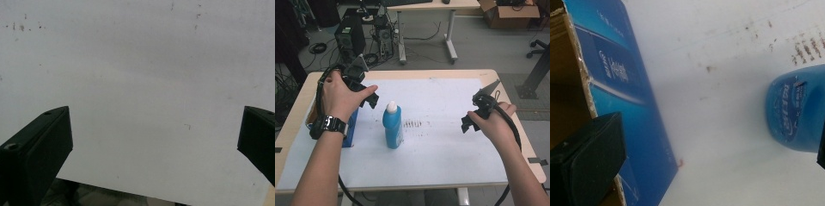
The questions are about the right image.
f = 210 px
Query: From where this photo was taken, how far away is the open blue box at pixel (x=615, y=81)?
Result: 17 centimetres.
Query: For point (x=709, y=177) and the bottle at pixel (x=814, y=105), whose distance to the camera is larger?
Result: Point (x=709, y=177).
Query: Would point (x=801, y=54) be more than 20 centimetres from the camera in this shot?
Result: Yes.
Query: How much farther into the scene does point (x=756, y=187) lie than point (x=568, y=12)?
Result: 14 centimetres.
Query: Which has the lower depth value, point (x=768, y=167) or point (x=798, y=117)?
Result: Point (x=798, y=117).
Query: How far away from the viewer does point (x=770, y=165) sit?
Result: 28 centimetres.
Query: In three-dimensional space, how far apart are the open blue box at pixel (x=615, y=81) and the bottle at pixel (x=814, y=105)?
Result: 15 centimetres.
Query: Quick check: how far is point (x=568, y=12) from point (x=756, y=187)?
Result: 28 centimetres.
